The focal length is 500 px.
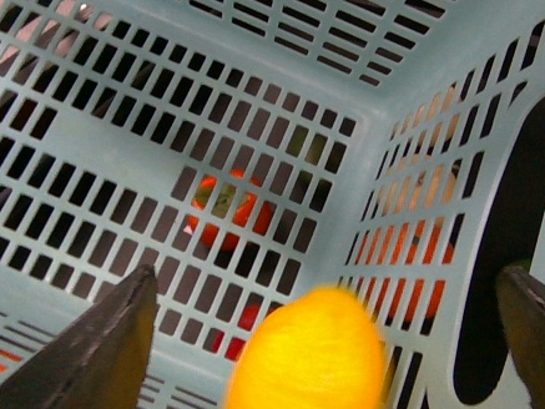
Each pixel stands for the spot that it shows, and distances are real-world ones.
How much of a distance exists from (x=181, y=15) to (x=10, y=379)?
1.000ft

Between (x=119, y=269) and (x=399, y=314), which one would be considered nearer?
(x=399, y=314)

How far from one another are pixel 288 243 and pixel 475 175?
13.9 centimetres

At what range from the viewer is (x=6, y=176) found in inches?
12.09

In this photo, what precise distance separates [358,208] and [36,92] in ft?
0.729

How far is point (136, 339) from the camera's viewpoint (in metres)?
0.094

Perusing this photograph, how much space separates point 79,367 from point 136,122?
0.916ft

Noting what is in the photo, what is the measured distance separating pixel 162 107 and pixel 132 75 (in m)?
0.030

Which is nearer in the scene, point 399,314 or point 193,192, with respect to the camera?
point 399,314

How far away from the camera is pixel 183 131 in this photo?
0.337 meters

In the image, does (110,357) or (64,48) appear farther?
(64,48)

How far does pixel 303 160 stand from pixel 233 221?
0.062m

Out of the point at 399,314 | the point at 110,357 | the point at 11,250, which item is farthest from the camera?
the point at 11,250

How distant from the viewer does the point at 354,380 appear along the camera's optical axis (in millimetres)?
192

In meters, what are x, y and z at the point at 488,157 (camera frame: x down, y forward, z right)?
(-0.019, 0.200, 0.088)

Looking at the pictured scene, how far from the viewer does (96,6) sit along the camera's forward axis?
33.0cm

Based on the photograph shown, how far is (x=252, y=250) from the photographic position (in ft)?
1.110

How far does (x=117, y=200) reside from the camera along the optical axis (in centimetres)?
32.0

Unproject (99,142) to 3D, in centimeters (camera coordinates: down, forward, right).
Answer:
(-4.0, 32.3, -11.3)

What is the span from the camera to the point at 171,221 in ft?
1.089

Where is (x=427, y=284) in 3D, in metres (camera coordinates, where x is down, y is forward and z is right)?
(0.034, 0.210, 0.065)

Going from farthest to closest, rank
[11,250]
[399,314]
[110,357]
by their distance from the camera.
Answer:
[11,250]
[399,314]
[110,357]

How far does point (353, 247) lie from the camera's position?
1.040 feet
